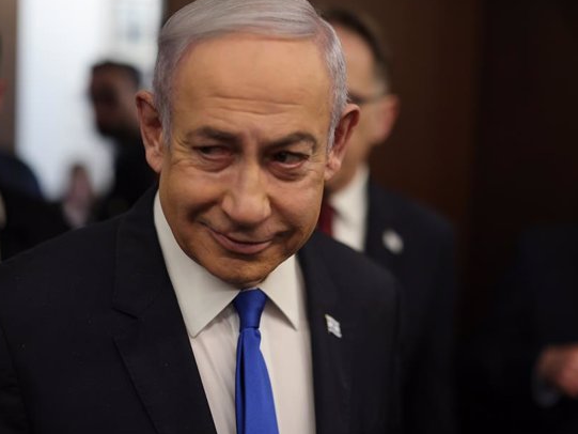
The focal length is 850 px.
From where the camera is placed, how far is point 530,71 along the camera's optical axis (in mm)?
3050

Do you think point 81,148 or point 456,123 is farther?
point 81,148

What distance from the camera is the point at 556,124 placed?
2944mm

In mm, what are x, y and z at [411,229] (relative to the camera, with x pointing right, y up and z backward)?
(343, -34, -2358)

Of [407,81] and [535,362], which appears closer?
[535,362]

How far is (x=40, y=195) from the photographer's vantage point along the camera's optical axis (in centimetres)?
245

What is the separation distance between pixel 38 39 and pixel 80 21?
0.85ft

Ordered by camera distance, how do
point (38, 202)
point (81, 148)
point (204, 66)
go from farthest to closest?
point (81, 148)
point (38, 202)
point (204, 66)

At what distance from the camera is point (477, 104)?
3.29m

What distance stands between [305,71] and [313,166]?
0.14 metres

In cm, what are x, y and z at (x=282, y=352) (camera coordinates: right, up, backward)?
(-1, -23, -142)

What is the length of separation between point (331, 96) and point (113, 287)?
440 millimetres

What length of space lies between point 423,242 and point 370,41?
570 mm

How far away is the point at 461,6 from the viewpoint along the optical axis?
321cm

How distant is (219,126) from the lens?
1142mm

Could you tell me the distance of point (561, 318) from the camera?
7.79 feet

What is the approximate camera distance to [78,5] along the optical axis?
4.21m

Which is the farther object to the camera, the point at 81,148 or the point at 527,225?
the point at 81,148

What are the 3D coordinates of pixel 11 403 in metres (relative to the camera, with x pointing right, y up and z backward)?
(-0.39, -0.26, -1.20)

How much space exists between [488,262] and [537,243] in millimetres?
766

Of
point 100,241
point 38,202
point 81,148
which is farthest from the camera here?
point 81,148

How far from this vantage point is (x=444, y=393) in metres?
2.24

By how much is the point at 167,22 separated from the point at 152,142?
0.58 feet
